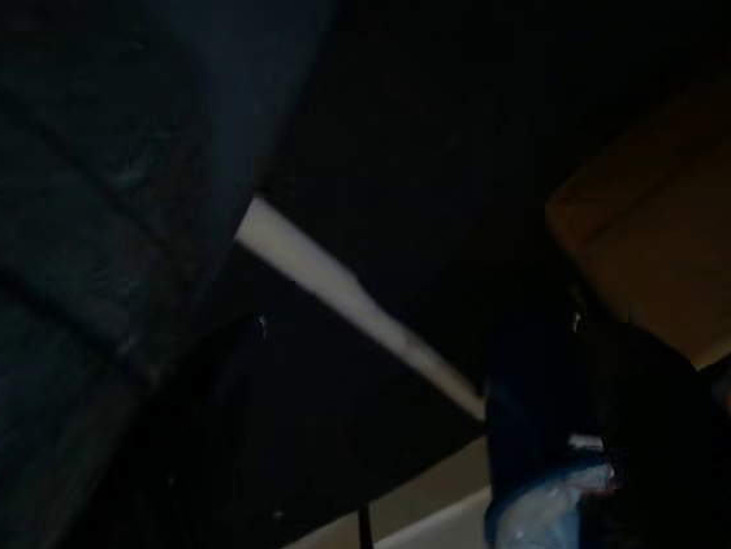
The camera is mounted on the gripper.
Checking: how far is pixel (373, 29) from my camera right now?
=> ~50 cm
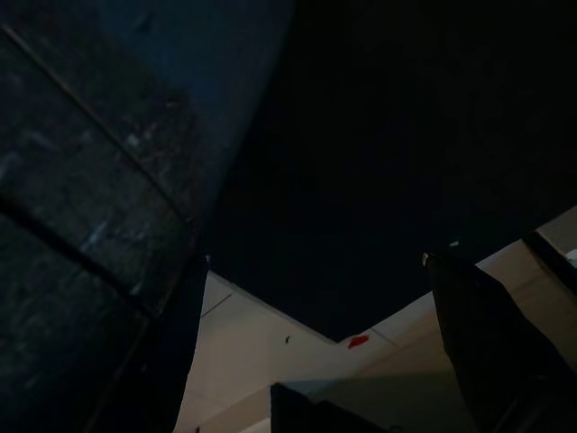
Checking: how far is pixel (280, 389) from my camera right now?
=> ~90 cm
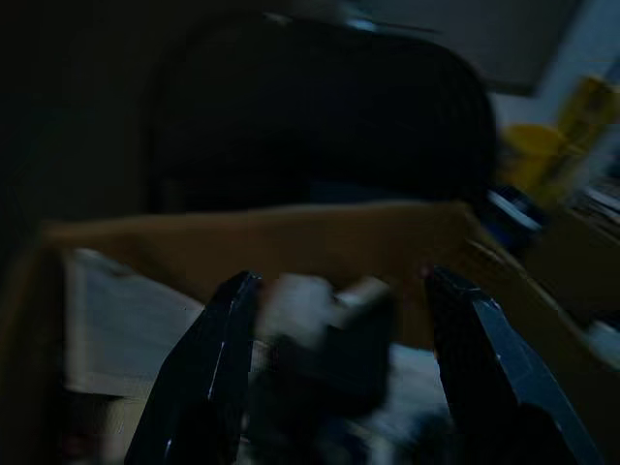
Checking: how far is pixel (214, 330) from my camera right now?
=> ~8 cm
